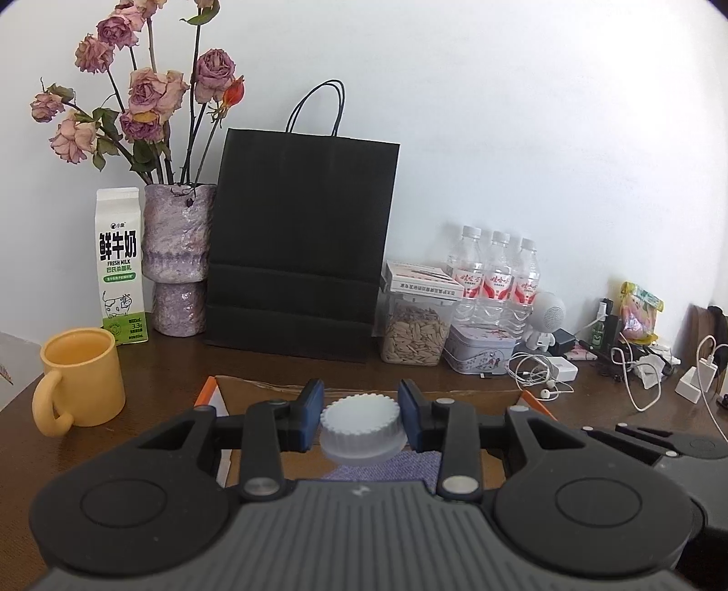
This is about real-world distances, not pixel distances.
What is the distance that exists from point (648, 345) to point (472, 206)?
63.8 cm

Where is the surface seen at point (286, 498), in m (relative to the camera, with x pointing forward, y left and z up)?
(0.055, 0.014, -0.037)

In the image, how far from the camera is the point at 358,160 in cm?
44.0

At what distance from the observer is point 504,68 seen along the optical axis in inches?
19.75

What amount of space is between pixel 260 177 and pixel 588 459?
0.478 m

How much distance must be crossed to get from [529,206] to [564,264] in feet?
0.514

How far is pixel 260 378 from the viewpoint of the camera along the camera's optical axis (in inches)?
16.99

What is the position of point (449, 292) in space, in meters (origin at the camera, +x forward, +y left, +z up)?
(0.441, -0.116, 0.014)

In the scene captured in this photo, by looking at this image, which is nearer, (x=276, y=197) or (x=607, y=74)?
(x=276, y=197)

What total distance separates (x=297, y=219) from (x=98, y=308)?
19.48 inches

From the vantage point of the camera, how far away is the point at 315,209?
1.502 ft

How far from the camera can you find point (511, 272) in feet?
1.919

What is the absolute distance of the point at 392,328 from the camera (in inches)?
20.03

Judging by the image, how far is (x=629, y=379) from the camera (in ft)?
1.805

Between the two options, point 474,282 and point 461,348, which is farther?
point 474,282

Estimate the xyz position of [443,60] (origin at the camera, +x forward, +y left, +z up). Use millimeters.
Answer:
(493, -149, 444)

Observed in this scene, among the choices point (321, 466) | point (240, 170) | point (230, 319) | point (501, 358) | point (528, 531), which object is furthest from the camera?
point (501, 358)

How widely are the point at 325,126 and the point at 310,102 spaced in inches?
2.09

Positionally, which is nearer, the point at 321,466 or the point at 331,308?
the point at 321,466

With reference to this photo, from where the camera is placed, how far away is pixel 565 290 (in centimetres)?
64.9

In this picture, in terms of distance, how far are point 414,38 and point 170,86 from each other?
430mm

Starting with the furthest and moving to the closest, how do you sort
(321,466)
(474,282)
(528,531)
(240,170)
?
(474,282) → (240,170) → (321,466) → (528,531)

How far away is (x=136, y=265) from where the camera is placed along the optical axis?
1.358 feet
